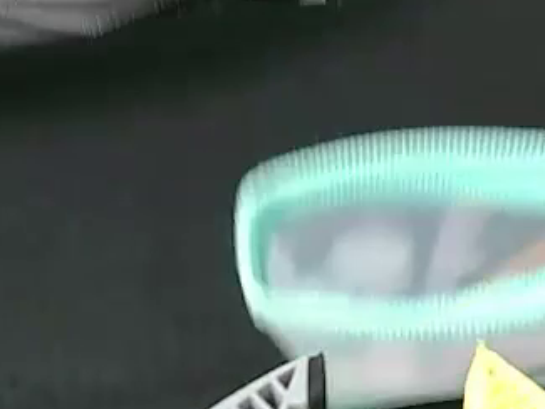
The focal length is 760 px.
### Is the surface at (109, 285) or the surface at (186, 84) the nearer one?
the surface at (109, 285)

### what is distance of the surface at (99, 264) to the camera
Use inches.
I'd estimate 18.8 inches.

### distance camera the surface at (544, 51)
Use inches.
I'd estimate 19.3 inches.

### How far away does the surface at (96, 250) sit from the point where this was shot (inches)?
19.1 inches, roughly.

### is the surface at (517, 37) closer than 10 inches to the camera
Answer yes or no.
no

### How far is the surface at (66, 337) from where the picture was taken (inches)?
About 17.6 inches from the camera.

